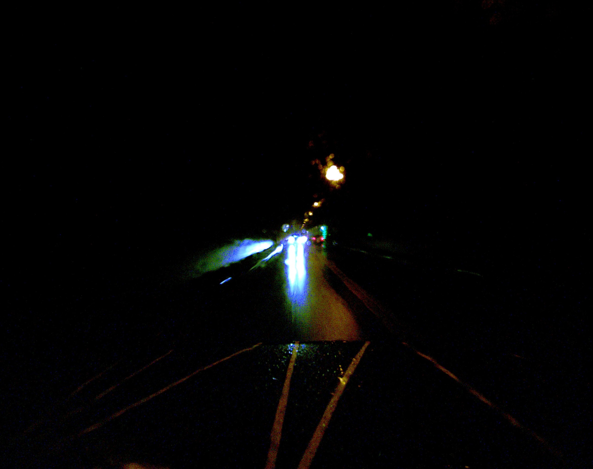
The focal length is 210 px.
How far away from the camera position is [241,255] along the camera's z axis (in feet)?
41.3

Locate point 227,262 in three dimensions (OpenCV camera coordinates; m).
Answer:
(-3.47, 1.23, 10.21)

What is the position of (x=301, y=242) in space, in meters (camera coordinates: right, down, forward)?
(0.69, 1.04, 36.19)

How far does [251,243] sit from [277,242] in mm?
19171

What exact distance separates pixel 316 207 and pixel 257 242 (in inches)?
439

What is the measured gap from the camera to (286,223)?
176 feet

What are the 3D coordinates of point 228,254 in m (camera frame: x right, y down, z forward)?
(-3.52, 0.91, 10.62)

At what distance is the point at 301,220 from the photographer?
50.9 metres

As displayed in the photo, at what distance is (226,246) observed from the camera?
10.5 meters

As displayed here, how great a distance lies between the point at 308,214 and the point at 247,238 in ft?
73.3

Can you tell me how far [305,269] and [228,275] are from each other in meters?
3.62

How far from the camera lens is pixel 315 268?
10125 mm

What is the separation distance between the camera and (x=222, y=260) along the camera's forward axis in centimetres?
954

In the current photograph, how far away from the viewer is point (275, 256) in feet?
54.6

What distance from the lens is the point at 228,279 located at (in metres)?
7.46

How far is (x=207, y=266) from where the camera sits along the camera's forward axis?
8.02m

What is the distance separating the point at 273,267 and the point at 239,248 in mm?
3020
